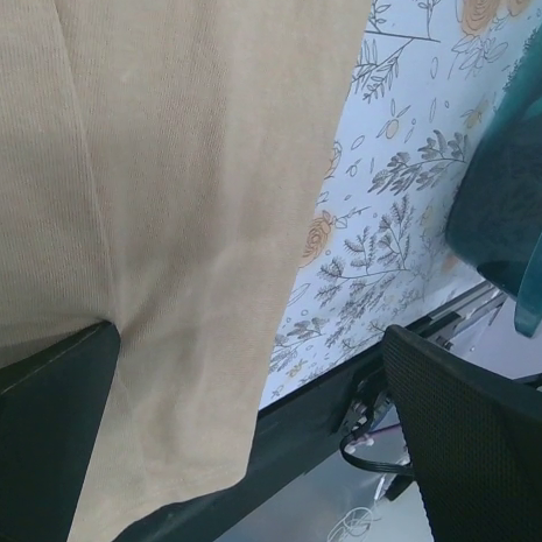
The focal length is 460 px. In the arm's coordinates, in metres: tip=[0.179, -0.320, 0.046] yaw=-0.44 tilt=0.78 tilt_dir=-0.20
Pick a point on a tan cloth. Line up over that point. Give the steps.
Tan cloth: pixel (155, 204)
Going straight down, the gripper lands at: (191, 290)
Offset right in the picture ≈ -0.007 m
Offset up in the picture ≈ 0.039 m
Picture right, in the arm's axes = (cos(yaw), sin(yaw)) = (cos(-0.44), sin(-0.44)) = (0.905, -0.426)
Picture up, in the arm's axes = (-sin(yaw), cos(yaw)) = (0.426, 0.905)
Move = offset right · picture right + offset up · picture up = -0.007 · (0.905, -0.426) + 0.039 · (0.426, 0.905) = (0.010, 0.038) m
Target = tip + move = (0.179, -0.320) + (0.010, 0.038) = (0.189, -0.282) m
Distance to move = √(0.010² + 0.038²) = 0.039 m
Lined up before moving (within 0.02 m)? 0.039 ≥ 0.02, so no
